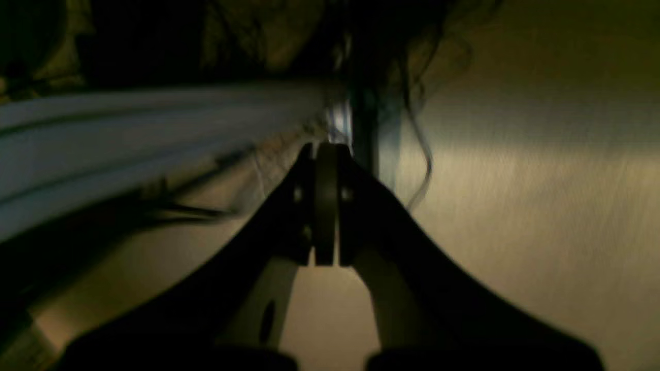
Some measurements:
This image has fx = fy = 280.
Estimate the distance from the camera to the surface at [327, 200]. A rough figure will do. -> Its depth is about 0.09 metres.
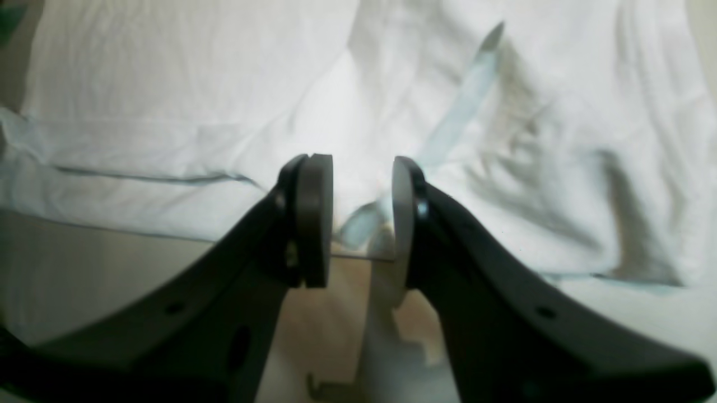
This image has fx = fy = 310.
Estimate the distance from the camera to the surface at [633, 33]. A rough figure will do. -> Its depth is about 0.16 metres.
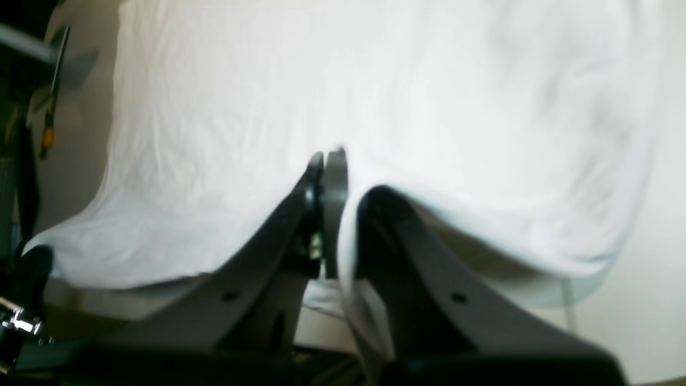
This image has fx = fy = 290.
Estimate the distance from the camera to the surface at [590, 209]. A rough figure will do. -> Its depth is about 0.16 metres.
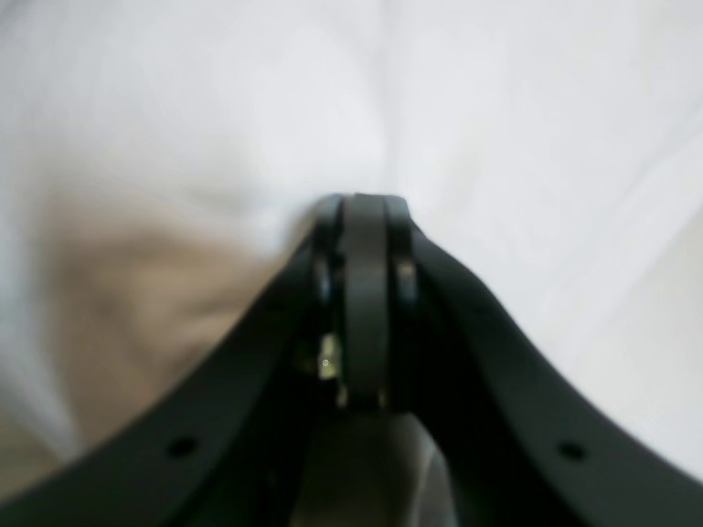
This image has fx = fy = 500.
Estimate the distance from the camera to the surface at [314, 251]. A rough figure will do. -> Its depth is about 0.10 metres.
